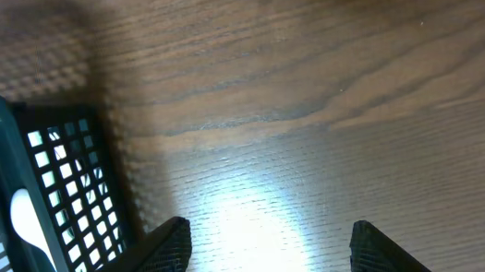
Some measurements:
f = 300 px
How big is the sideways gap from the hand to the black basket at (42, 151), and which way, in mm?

129 millimetres left to line up with the black basket at (42, 151).

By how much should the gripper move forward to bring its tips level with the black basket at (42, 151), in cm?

Close to 7.7 centimetres.

